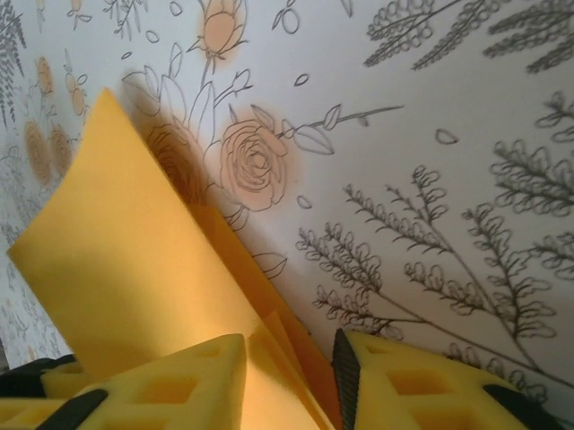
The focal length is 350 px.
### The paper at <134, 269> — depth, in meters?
About 0.15 m.

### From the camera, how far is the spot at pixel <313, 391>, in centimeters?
About 10 cm.

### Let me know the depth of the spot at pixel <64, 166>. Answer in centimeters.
About 19 cm.

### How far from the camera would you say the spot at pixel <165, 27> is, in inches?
About 4 in.

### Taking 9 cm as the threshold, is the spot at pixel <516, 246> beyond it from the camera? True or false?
False.

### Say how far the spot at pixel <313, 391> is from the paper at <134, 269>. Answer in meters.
About 0.09 m.

